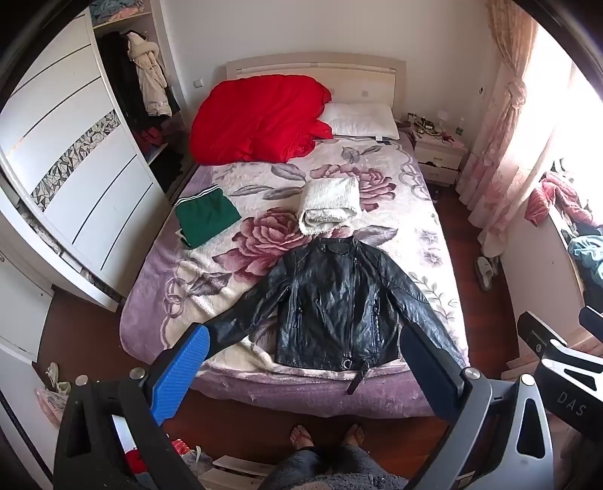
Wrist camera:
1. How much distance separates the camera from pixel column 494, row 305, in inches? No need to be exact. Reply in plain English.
Pixel column 494, row 305 has a depth from the camera of 43 in.
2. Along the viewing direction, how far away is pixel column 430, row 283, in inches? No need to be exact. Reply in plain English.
Seen from the camera, pixel column 430, row 283 lies at a depth of 31 in.
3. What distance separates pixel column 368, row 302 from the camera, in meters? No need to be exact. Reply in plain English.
Seen from the camera, pixel column 368, row 302 lies at a depth of 0.72 m.
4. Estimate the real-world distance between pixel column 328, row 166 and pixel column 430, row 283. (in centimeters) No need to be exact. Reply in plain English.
The segment joining pixel column 328, row 166 and pixel column 430, row 283 has a length of 79 cm.
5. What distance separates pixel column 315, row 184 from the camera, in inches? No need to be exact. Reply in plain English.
Measured from the camera, pixel column 315, row 184 is 37 in away.
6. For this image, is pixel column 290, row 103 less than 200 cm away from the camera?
yes
